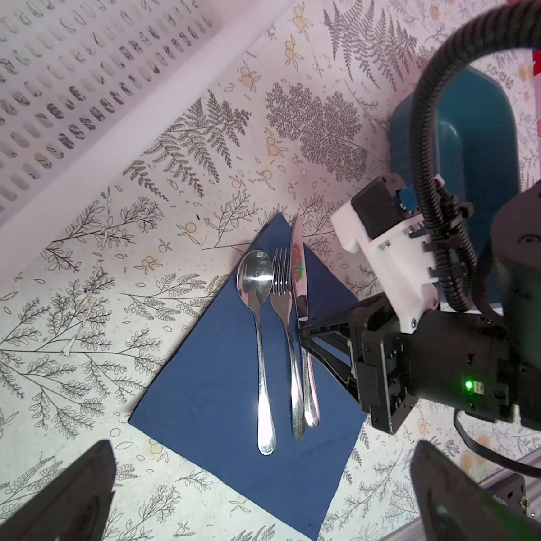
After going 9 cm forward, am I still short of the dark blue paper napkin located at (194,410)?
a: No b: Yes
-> b: Yes
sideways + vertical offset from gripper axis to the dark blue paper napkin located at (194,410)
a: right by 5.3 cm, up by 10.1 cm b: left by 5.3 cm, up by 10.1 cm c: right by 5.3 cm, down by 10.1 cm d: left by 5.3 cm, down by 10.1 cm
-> d: left by 5.3 cm, down by 10.1 cm
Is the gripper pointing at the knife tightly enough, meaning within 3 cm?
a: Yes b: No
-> b: No
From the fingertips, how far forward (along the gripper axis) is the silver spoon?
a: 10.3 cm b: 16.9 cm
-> b: 16.9 cm
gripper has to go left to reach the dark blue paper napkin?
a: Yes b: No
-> a: Yes
